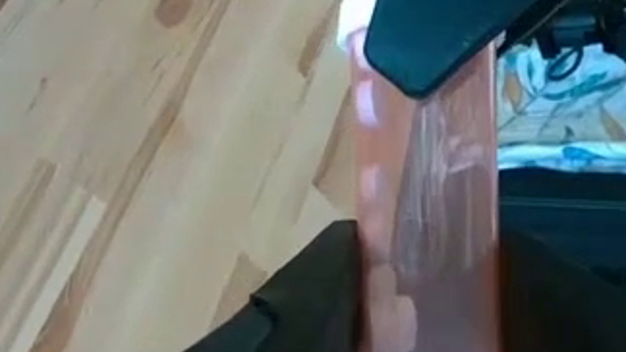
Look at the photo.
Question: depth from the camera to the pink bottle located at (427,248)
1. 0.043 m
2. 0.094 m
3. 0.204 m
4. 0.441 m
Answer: 2

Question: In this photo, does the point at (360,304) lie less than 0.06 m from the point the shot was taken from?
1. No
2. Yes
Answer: 1

